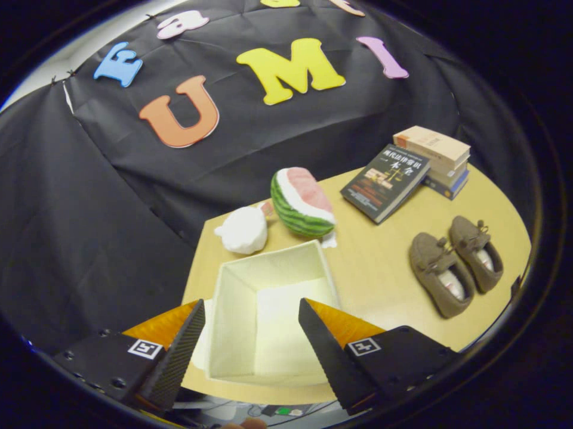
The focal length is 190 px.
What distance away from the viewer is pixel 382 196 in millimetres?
483

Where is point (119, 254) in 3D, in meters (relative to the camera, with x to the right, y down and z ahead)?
(-0.687, 0.192, 0.557)

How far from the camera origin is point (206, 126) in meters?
0.650

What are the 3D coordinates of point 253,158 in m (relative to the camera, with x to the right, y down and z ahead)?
(-0.129, -0.269, 0.760)

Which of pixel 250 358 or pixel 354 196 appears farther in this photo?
pixel 354 196

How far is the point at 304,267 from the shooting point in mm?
367

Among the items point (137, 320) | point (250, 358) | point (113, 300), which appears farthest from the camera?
point (137, 320)

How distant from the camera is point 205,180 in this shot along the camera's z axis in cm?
78.5

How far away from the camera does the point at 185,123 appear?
24.51 inches

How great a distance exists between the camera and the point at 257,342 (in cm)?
31.3

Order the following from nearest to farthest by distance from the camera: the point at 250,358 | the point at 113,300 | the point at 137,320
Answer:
the point at 250,358 < the point at 113,300 < the point at 137,320

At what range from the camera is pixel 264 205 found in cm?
60.6

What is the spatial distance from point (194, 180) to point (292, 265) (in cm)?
65.4

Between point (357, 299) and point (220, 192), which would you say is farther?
point (220, 192)

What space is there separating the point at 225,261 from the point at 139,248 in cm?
46.2

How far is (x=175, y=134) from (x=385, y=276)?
90.9 centimetres

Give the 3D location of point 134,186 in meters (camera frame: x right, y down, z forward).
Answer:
(-0.710, -0.162, 0.693)

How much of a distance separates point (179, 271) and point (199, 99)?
3.062 ft

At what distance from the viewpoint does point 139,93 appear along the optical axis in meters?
0.471

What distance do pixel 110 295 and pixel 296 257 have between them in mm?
769

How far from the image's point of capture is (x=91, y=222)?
1.529 ft

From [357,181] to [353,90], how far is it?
47.1cm

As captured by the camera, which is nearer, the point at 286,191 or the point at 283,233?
the point at 286,191
